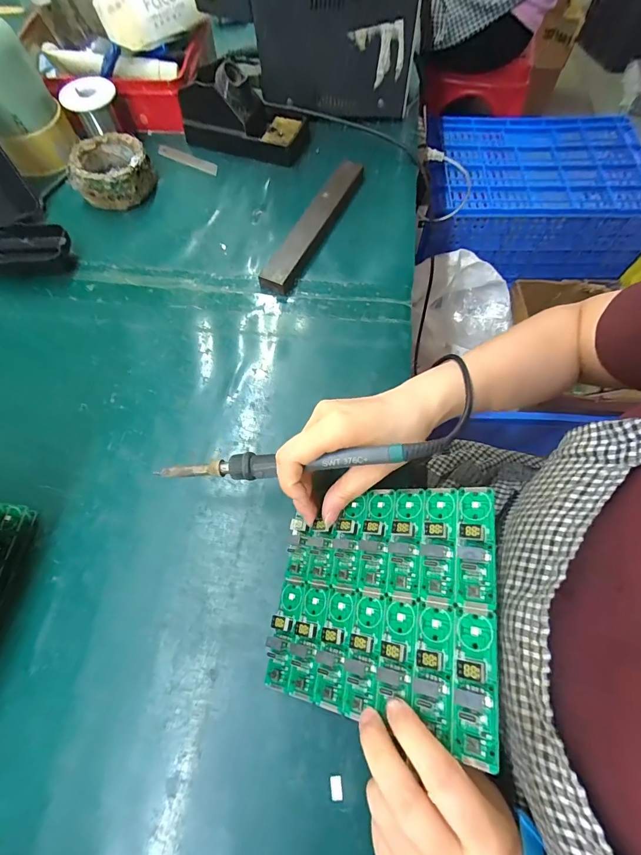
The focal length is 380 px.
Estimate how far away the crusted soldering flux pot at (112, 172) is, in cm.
46.0
